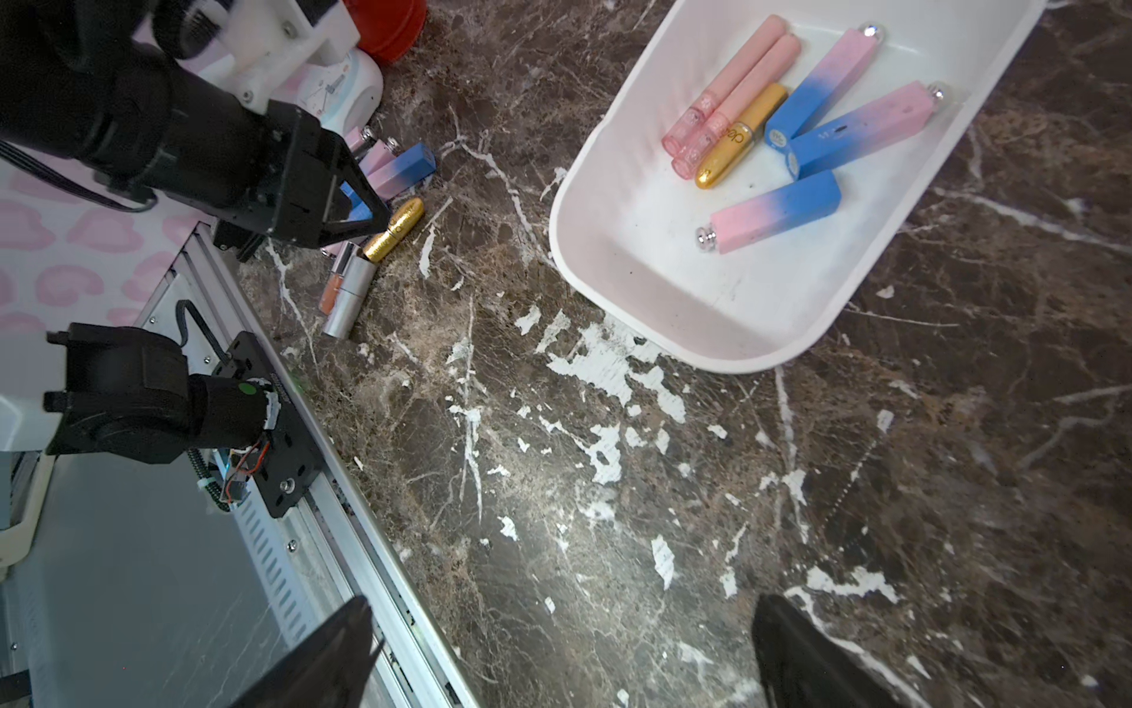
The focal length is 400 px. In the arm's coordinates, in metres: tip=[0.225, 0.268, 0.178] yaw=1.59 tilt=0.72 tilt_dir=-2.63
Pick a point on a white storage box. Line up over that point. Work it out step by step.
White storage box: pixel (737, 311)
Spot straight below the gripper: (666, 481)
Offset right in the picture: about 0.048 m
Offset up in the picture: about 0.101 m
Picture right, in the arm's axes = (cos(yaw), sin(yaw)) = (cos(1.59), sin(1.59)) = (-0.019, 1.000)
Picture up, in the arm's axes = (-sin(yaw), cos(yaw)) = (-1.000, -0.019)
Move = offset right * picture right + offset up * picture up = 0.048 * (-0.019, 1.000) + 0.101 * (-1.000, -0.019) = (-0.102, 0.046) m
New position = tip + move = (0.225, 0.268) + (-0.102, 0.046) = (0.123, 0.314) m
Distance to move = sqrt((-0.102)^2 + 0.046^2) = 0.112 m
Lined up to begin with (within 0.02 m)? 0.112 >= 0.02, so no
